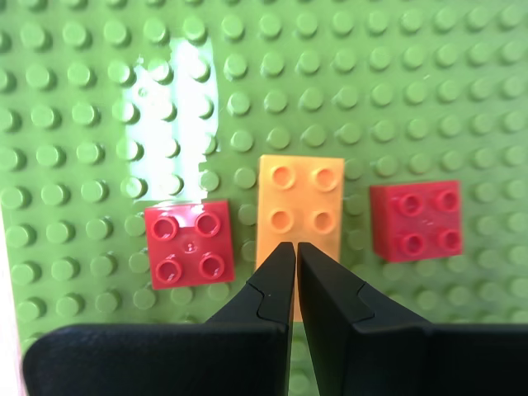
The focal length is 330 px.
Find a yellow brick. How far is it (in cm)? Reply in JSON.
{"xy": [301, 213], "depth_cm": 12.7}
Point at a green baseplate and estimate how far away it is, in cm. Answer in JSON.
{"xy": [462, 99], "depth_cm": 15.5}
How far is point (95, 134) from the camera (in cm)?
14.4
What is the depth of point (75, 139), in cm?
14.3
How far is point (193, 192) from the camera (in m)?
0.149
